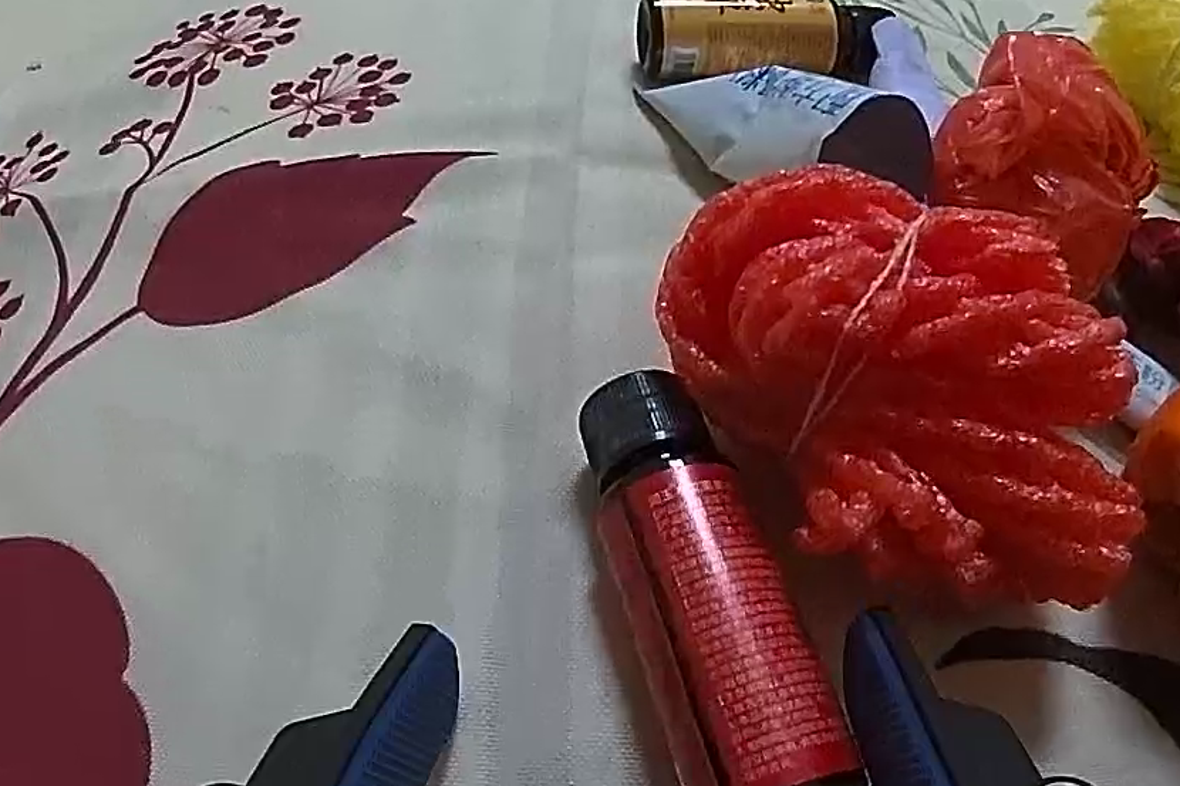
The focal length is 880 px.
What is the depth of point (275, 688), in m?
0.122
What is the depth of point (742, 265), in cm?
12.2
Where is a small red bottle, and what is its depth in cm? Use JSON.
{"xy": [742, 694], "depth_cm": 10.4}
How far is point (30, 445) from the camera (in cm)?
14.5
